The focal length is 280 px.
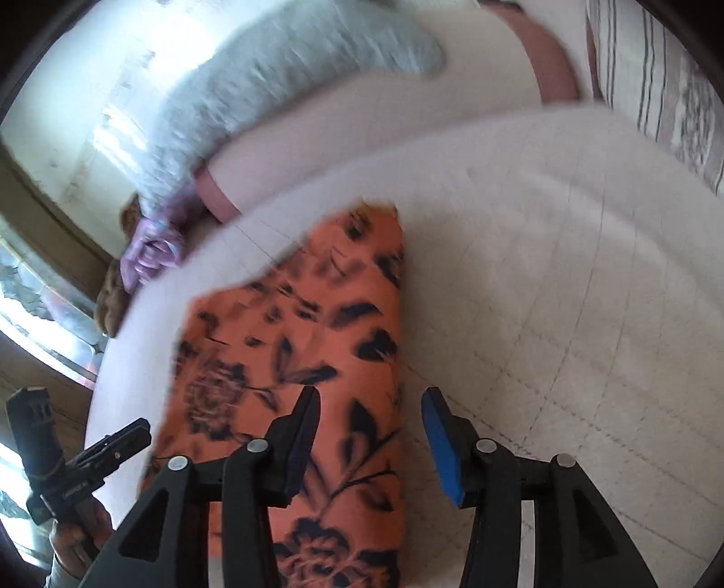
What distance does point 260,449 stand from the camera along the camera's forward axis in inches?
2.97

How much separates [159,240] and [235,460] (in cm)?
62.5

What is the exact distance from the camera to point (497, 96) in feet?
0.974

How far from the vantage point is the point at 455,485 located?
0.069 metres

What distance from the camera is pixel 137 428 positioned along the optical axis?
0.195 metres

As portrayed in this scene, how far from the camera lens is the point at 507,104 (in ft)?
0.991

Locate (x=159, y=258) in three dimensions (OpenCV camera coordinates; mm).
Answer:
(-470, -129, 503)

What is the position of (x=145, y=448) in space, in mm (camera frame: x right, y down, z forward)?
(-241, 147, 207)

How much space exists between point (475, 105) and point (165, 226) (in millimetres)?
640

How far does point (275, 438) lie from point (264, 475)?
0.054 feet

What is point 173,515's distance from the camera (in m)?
0.045

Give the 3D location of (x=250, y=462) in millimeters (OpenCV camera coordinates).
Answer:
(-34, 44, 69)

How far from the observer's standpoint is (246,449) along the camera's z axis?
74 millimetres

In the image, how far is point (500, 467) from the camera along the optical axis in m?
0.065

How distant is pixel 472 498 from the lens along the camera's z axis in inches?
2.50
